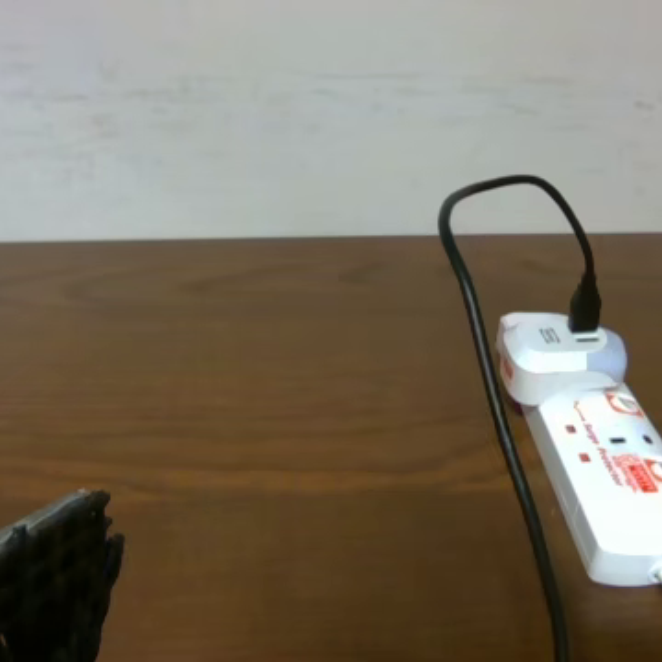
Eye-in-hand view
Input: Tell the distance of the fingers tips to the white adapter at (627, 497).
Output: 22.4 centimeters
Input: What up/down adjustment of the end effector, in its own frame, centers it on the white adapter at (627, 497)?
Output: down 12.0 centimeters
